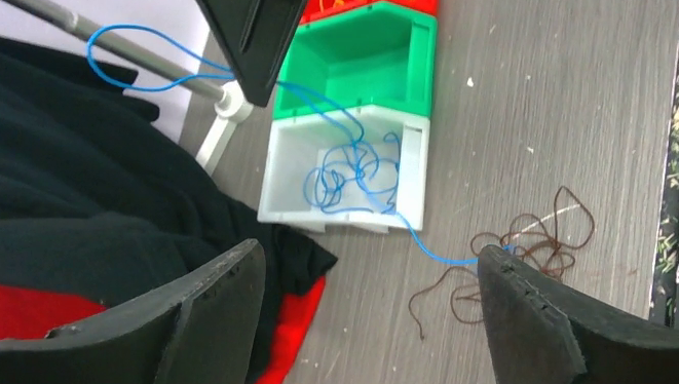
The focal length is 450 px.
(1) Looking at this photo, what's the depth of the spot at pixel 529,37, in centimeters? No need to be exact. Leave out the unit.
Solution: 45
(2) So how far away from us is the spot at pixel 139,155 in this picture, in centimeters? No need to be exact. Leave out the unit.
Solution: 60
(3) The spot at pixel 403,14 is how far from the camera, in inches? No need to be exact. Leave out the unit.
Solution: 19
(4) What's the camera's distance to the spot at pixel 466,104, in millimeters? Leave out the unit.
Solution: 475
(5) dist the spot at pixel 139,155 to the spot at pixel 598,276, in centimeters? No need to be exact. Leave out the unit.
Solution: 55
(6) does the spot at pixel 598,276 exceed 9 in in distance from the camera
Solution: Yes
